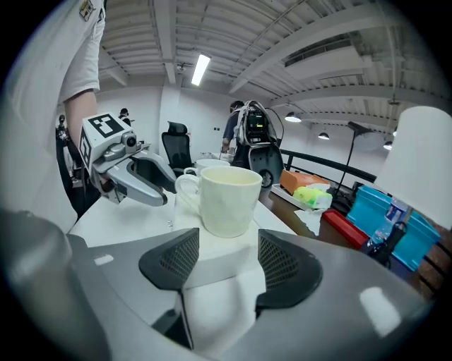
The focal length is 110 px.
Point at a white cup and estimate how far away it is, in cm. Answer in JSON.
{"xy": [229, 191], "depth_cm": 11.4}
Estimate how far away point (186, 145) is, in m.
1.498
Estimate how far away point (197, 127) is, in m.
3.343
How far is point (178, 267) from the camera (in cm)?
7.0
